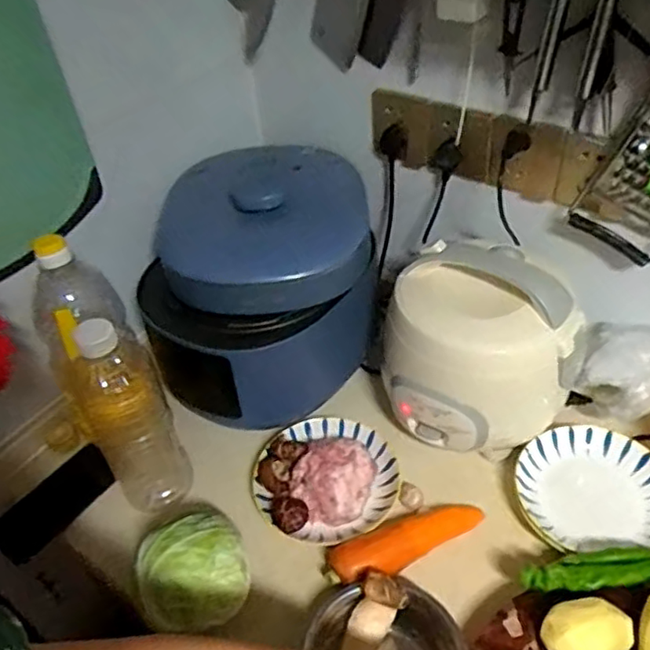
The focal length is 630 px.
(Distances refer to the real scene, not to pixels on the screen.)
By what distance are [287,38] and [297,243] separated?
31.5cm

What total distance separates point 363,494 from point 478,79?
1.626 ft

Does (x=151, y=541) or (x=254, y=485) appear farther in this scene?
(x=254, y=485)

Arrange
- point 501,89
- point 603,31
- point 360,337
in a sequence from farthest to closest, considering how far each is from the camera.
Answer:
point 360,337 > point 501,89 > point 603,31

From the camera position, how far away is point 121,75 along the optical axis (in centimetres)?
85.5

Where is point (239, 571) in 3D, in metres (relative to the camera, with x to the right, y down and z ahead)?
(-0.085, 0.245, 0.624)

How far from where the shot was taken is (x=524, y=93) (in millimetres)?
690

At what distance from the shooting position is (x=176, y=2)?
29.62 inches

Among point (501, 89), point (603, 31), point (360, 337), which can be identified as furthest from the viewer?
point (360, 337)

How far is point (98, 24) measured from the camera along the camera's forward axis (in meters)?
0.787

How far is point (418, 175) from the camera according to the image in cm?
85.8

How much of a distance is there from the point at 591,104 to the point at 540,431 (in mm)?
375

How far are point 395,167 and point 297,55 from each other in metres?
0.220

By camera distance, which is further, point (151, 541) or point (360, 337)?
point (360, 337)

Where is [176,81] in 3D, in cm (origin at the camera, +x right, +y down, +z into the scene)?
(-20.4, -33.4, 86.1)

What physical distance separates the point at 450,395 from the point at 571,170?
0.969ft

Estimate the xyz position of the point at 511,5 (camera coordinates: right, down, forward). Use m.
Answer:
(0.190, -0.325, 0.639)

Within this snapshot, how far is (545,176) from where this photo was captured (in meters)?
0.754

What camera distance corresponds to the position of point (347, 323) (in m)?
0.761

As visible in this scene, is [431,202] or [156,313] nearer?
[156,313]

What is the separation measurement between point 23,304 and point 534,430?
0.633 m

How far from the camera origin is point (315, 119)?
100.2 cm

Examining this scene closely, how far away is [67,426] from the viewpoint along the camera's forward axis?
83.7cm
